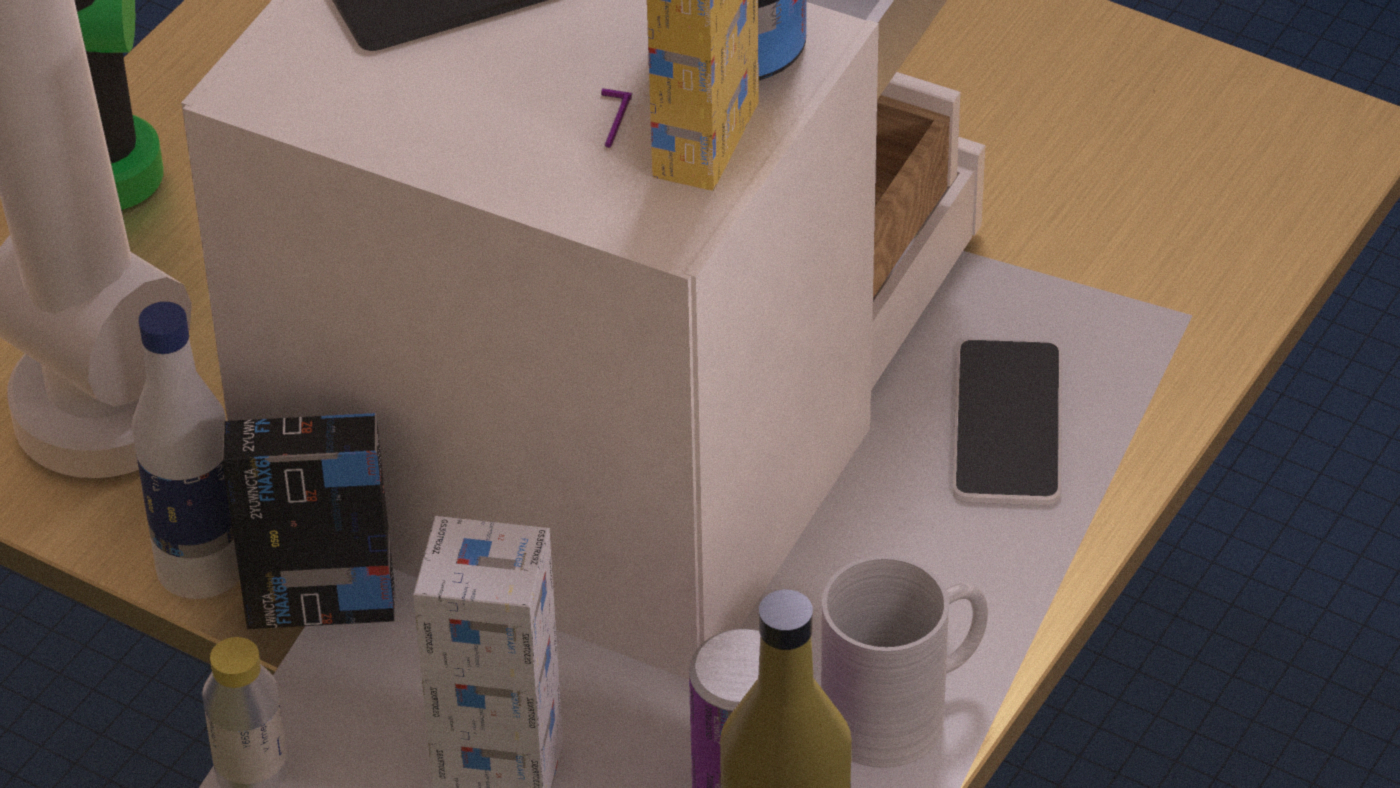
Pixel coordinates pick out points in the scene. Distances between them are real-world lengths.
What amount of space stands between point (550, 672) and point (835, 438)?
0.311 metres

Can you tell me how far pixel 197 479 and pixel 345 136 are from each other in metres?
0.278

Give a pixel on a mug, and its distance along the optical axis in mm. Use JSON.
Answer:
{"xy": [892, 655], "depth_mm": 2464}

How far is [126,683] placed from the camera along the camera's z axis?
3.390 metres

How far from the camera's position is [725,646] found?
2454mm

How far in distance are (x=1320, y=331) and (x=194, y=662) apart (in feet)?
3.500

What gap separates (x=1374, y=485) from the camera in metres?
3.526

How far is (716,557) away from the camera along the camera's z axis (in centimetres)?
253.5

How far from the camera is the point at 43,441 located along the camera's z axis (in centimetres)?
271.2

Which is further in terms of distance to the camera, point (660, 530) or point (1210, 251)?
point (1210, 251)

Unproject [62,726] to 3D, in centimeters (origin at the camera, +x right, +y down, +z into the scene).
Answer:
(-53.4, 27.8, 335.8)

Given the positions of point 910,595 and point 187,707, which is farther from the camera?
point 187,707

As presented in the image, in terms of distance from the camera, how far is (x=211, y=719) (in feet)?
8.165

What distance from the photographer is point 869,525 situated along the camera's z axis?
268.8cm

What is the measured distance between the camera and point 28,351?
105.79 inches

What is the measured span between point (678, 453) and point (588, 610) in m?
0.193

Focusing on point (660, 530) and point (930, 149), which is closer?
point (660, 530)

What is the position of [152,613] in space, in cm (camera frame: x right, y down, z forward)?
(-36.1, 14.5, 264.6)
